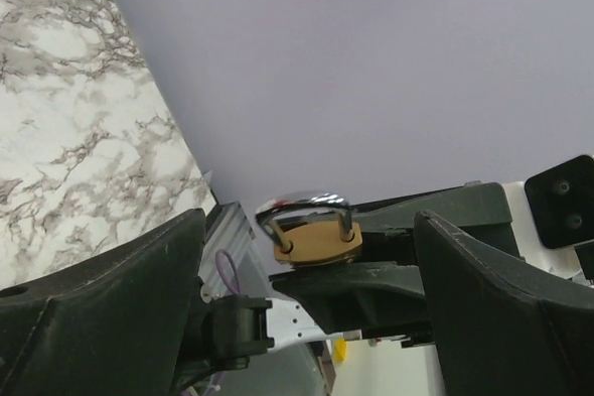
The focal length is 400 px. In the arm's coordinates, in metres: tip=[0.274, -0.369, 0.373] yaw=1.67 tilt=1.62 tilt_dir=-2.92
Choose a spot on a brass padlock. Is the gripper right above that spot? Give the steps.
Brass padlock: at (325, 241)
Going straight down, the gripper lands: left of the image
Error right in the image: about -0.004 m
Error up in the image: about -0.016 m
Image right, in the arm's axes = (cos(yaw), sin(yaw)) = (cos(1.67), sin(1.67)) = (-0.099, 0.995)
Image up, in the arm's axes = (-sin(yaw), cos(yaw)) = (-0.995, -0.099)
Move = error right * image right + error up * image up = -0.004 * (-0.099, 0.995) + (-0.016) * (-0.995, -0.099) = (0.016, -0.002) m
Goal = tip + move = (0.274, -0.369) + (0.016, -0.002) = (0.290, -0.371) m
Length of the move = sqrt(0.016^2 + (-0.002)^2) = 0.016 m
Lined up (within 0.02 m)? 0.016 < 0.02, so yes
